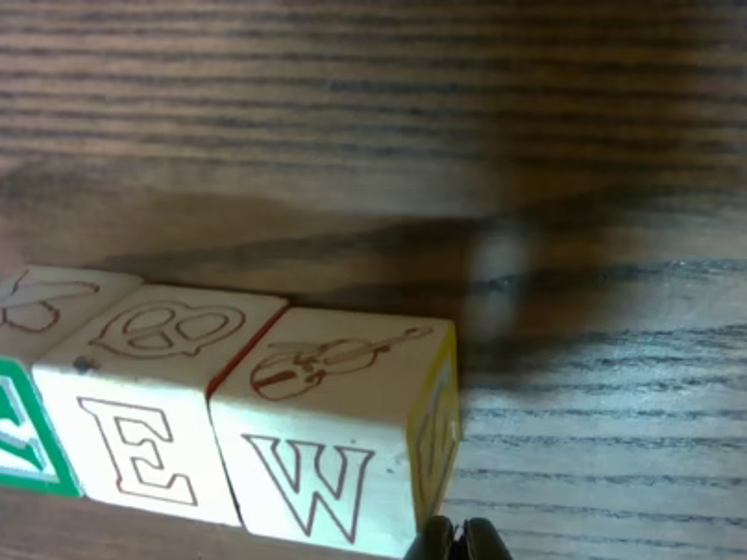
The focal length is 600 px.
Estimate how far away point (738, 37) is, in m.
0.07
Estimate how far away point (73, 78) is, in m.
0.10
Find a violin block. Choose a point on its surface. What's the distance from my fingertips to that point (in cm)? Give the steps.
Where the fingertips would meet: pixel (453, 550), depth ≈ 9.5 cm
Violin block: pixel (335, 407), depth ≈ 8.4 cm
Ahead = object depth - fingertip depth = 8.4 - 9.5 = -1.1 cm
Right of the fingertips ≈ -1.7 cm
Down from the fingertips ≈ -2.4 cm
Distance = sqrt(ahead^2 + right^2 + down^2) = sqrt((-1.1)^2 + (-1.7)^2 + (-2.4)^2) = 3.1 cm
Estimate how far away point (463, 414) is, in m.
0.12
